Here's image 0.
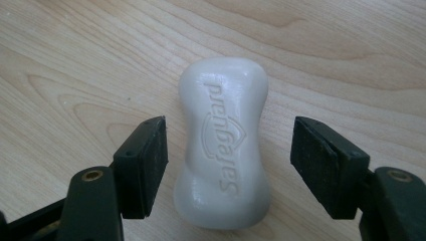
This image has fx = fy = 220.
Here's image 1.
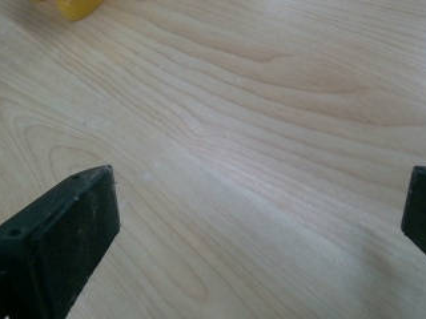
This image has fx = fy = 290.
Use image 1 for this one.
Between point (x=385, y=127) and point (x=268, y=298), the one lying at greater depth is point (x=385, y=127).
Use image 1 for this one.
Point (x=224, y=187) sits 139 mm from the camera.
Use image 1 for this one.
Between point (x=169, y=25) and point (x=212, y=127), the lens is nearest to point (x=212, y=127).
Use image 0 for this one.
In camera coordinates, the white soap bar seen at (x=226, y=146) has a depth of 107 mm.
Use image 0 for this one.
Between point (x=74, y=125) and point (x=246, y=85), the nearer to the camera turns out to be point (x=246, y=85).
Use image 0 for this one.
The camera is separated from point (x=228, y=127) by 109 mm.
